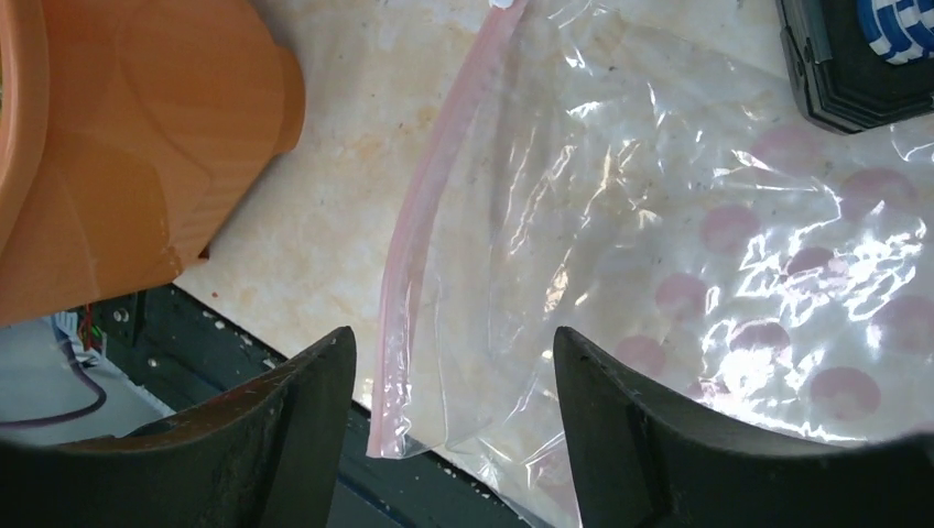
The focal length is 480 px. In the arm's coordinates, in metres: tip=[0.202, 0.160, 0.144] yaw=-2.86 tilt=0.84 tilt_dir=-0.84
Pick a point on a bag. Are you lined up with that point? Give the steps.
Bag: pixel (637, 209)
Going straight down, the gripper lands at: (562, 276)
Offset right in the picture: about 0.038 m
Offset up in the picture: about 0.038 m
Picture right, in the arm's axes = (cos(yaw), sin(yaw)) = (cos(-2.86), sin(-2.86)) = (-0.961, -0.278)
Picture up, in the arm's axes = (-sin(yaw), cos(yaw)) = (0.278, -0.961)
Move = offset right * picture right + offset up * picture up = 0.038 * (-0.961, -0.278) + 0.038 * (0.278, -0.961) = (-0.026, -0.047) m
New position = tip + move = (0.202, 0.160) + (-0.026, -0.047) = (0.176, 0.113) m
Length of the move = sqrt((-0.026)^2 + (-0.047)^2) = 0.054 m
Lined up (within 0.02 m)? 0.054 >= 0.02, so no
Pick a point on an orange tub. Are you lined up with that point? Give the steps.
Orange tub: pixel (153, 110)
Going straight down, the gripper lands at: (562, 276)
Offset right in the picture: about -0.172 m
Offset up in the picture: about 0.085 m
Picture right, in the arm's axes = (cos(yaw), sin(yaw)) = (cos(-2.86), sin(-2.86)) = (-0.961, -0.278)
Picture up, in the arm's axes = (-sin(yaw), cos(yaw)) = (0.278, -0.961)
Move = offset right * picture right + offset up * picture up = -0.172 * (-0.961, -0.278) + 0.085 * (0.278, -0.961) = (0.189, -0.034) m
New position = tip + move = (0.202, 0.160) + (0.189, -0.034) = (0.391, 0.126) m
Length of the move = sqrt(0.189^2 + (-0.034)^2) = 0.192 m
Lined up (within 0.02 m)? 0.192 >= 0.02, so no
